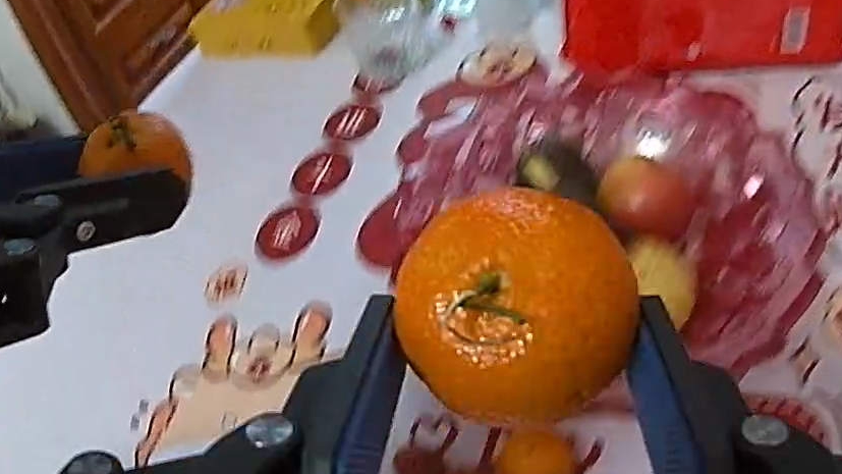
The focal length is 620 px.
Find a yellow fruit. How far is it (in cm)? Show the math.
Location: (666, 273)
Edges: (629, 245), (693, 303)
Size in pixels = √((693 - 629)² + (303 - 245)²) = 86 px
Physical size ≈ 5.2 cm
Distance from the camera = focal length × physical size / size in pixels = 620 × 5.2 / 86 = 37.5 cm
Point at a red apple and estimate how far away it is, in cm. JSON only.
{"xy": [647, 196], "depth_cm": 40.0}
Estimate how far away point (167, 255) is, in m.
0.478
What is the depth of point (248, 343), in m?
0.409
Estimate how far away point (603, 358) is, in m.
0.105
